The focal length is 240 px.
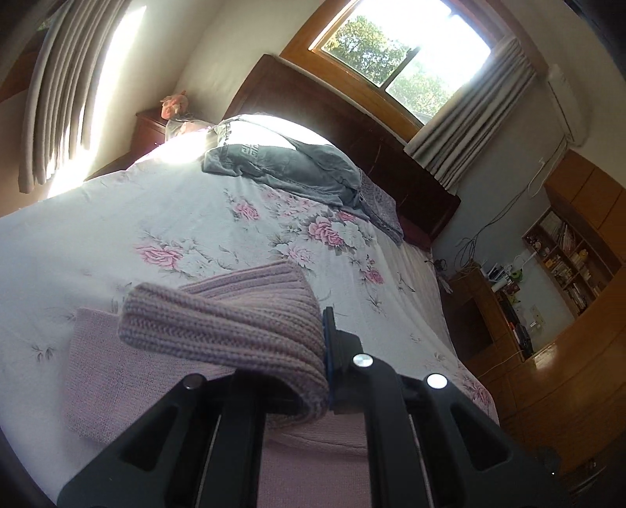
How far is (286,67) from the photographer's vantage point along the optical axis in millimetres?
1141

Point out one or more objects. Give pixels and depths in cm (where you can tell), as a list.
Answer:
- window (399, 47)
- dark headboard (352, 129): 138.3 cm
- grey garment (282, 164): 96.3 cm

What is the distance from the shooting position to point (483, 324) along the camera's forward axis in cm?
191.4

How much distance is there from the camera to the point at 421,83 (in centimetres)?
125.7

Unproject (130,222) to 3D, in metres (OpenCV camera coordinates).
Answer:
(-0.397, -0.074, 0.401)

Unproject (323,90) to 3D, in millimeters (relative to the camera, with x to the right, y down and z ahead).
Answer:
(56, -1035, 1237)

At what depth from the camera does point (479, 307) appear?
186.0 centimetres

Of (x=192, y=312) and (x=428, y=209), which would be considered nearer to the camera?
(x=192, y=312)

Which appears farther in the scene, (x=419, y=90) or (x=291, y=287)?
(x=419, y=90)

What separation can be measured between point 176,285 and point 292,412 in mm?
354

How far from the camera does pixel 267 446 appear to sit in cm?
18.4

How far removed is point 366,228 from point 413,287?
37.0 cm

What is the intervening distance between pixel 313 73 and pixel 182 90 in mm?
939

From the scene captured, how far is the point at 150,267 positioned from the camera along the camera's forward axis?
0.344 meters

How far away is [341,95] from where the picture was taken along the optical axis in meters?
1.272

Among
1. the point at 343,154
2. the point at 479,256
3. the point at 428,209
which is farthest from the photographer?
the point at 479,256

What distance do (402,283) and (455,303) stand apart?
153.9 cm

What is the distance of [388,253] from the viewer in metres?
1.127
